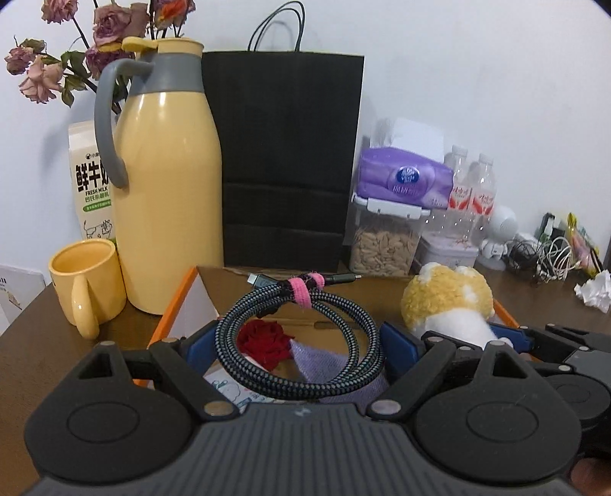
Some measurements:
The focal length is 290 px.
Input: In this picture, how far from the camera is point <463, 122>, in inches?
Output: 17.5 inches from the camera.
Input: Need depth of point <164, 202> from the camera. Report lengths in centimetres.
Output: About 25.6 centimetres from the camera.
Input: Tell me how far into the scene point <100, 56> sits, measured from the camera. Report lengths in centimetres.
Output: About 21.3 centimetres.
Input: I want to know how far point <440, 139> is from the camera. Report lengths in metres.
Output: Estimated at 0.400 metres.
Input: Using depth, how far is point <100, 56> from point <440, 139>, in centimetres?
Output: About 50.8 centimetres.
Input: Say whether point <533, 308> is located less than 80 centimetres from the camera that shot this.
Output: Yes.
